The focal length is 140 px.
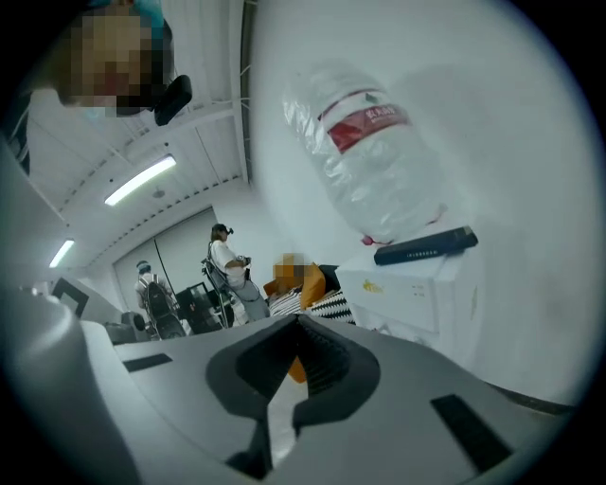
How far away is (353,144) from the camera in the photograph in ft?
0.72

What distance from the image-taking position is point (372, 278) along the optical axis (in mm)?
258

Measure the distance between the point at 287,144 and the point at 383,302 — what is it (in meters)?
1.24

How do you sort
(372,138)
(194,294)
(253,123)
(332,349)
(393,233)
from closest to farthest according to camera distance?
(332,349), (372,138), (393,233), (253,123), (194,294)

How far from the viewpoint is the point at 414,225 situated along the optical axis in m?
0.23

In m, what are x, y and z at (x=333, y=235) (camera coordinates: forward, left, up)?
(1.003, -0.226, 0.065)

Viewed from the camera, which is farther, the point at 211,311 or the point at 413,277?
the point at 211,311

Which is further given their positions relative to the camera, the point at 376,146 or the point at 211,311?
the point at 211,311

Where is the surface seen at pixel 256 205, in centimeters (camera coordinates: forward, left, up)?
(308.5, 102.9, 88.8)

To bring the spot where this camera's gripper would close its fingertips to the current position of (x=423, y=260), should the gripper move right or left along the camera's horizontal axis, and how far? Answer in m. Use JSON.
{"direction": "right", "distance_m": 0.194}

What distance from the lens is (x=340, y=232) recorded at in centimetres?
90.9

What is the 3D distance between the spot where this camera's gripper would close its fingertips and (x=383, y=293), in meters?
0.21

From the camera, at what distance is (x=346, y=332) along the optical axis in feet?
0.26

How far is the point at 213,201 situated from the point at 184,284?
6.662 feet

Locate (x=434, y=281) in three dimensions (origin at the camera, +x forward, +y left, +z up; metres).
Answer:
(0.146, -0.173, -0.049)

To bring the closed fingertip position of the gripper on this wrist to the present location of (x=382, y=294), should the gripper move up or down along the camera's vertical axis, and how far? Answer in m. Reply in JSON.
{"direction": "down", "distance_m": 0.042}

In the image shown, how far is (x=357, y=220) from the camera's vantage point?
300 millimetres

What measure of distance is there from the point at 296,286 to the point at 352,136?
6.430 feet

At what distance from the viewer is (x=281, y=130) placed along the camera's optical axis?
39.14 inches

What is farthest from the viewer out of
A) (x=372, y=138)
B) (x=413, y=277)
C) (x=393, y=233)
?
(x=393, y=233)

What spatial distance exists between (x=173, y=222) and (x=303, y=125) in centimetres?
376.3

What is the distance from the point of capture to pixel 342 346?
0.210 ft

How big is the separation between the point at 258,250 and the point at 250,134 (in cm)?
216.8

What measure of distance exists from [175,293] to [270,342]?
4.00 meters

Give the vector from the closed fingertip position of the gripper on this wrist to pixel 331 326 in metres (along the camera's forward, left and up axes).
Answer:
(-0.014, -0.028, -0.005)

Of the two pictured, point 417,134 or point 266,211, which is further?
point 266,211

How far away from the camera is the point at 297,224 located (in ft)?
5.18
